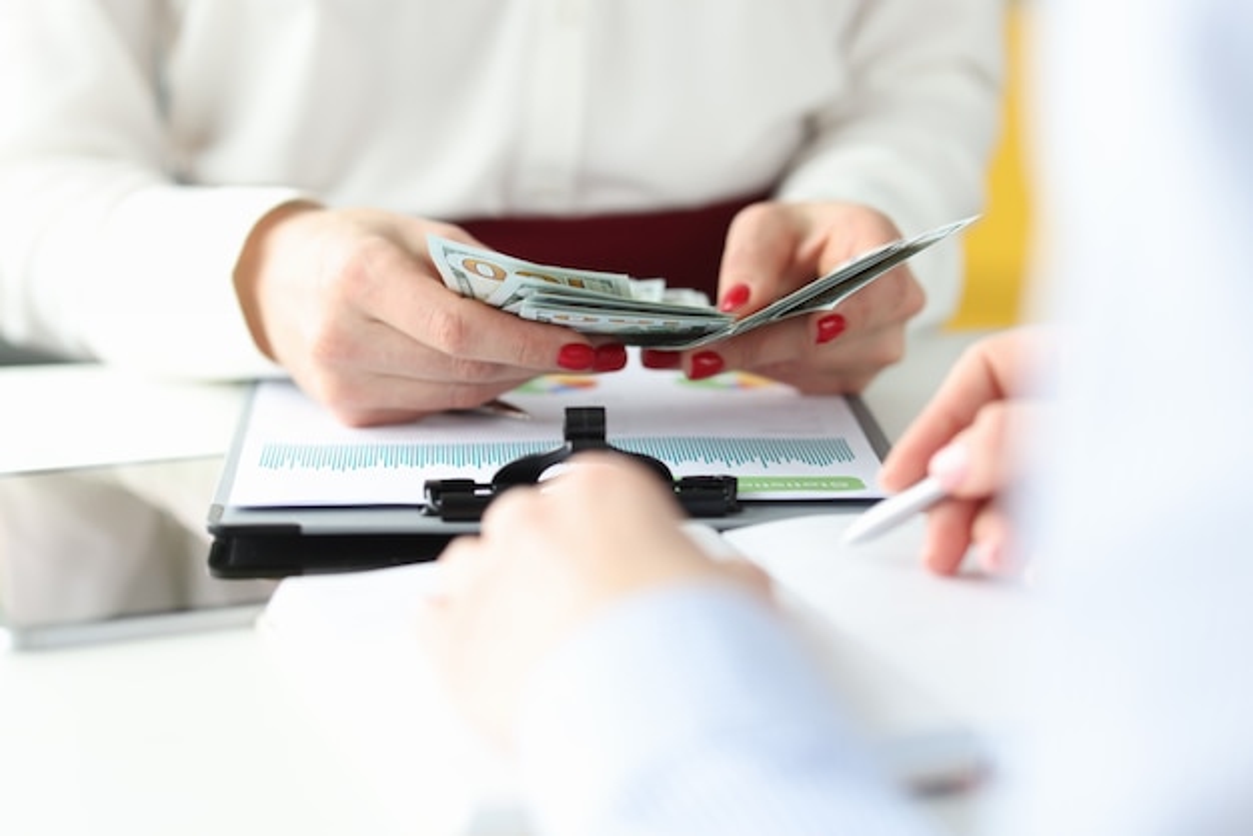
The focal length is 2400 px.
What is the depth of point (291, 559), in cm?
78.1
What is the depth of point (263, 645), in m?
0.734
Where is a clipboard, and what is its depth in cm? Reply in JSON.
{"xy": [417, 463], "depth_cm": 84.7}
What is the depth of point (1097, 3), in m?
0.505
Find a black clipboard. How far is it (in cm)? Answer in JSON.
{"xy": [417, 523], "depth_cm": 78.4}
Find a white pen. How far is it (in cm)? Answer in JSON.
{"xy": [895, 511], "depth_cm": 73.3}
